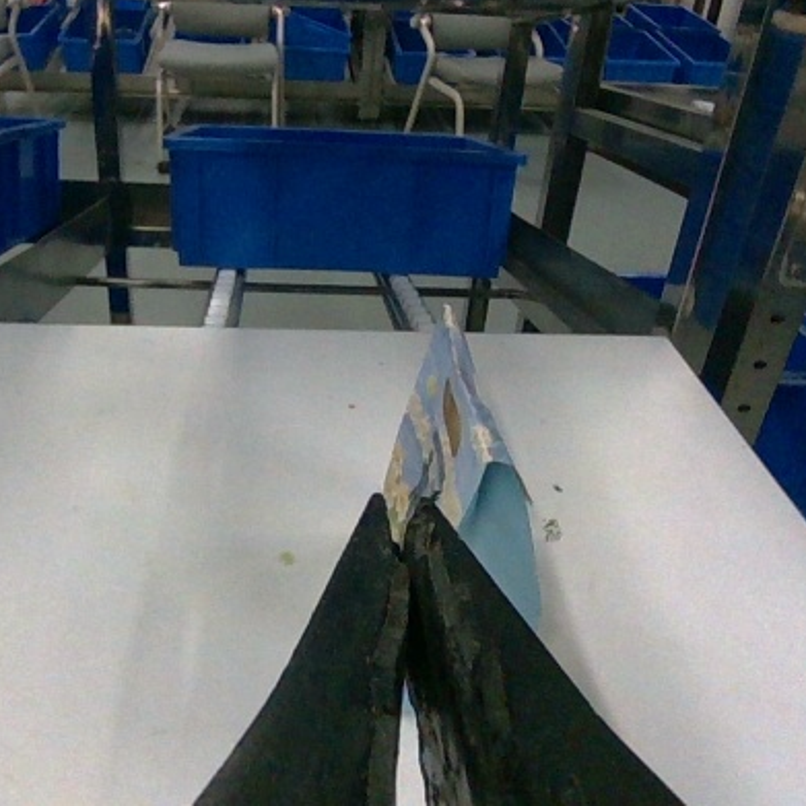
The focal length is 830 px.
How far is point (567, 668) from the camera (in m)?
0.401
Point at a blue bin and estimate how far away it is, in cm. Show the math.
Pixel: (289, 198)
Edge pixels: (172, 194), (509, 207)
Apparent span = √((509 − 172)² + (207 − 194)²) = 337 px
Real span ≈ 43.9 cm
Depth = focal length × real span / apparent span = 830 × 43.9 / 337 = 108.1 cm
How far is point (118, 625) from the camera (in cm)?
41.5
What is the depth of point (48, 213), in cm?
129.1
